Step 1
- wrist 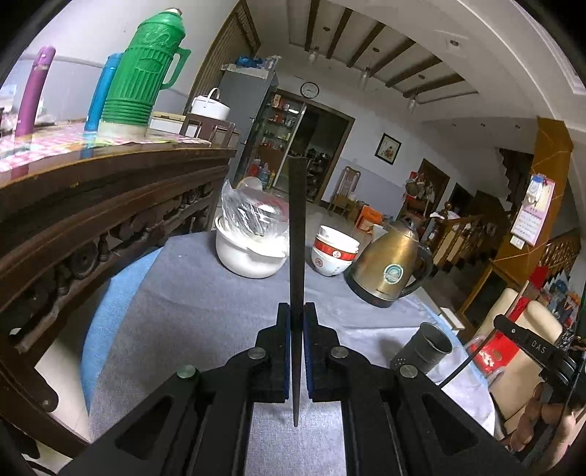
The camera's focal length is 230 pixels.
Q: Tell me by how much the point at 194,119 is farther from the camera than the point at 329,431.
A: 41.0 inches
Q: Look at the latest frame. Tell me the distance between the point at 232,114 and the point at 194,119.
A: 53.1 inches
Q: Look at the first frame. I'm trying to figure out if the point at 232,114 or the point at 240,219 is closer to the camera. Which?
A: the point at 240,219
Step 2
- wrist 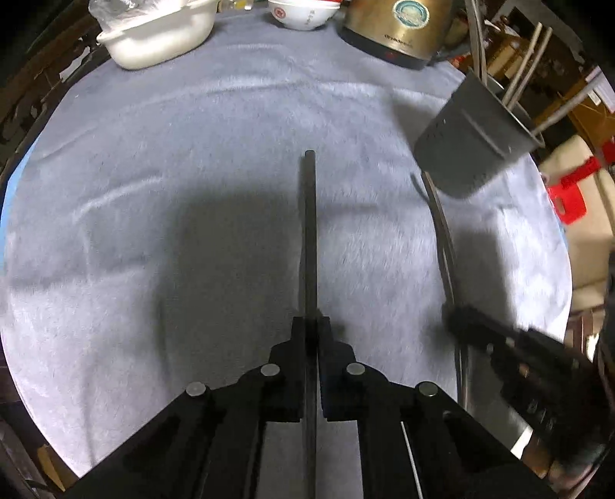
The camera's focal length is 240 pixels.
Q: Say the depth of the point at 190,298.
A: 4.7 inches
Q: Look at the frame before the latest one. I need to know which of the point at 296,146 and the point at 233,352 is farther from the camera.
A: the point at 296,146
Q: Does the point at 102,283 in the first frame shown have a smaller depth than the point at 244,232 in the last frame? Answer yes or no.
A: no
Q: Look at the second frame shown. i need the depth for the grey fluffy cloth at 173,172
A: 5.4 inches
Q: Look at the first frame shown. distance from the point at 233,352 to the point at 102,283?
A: 9.3 inches
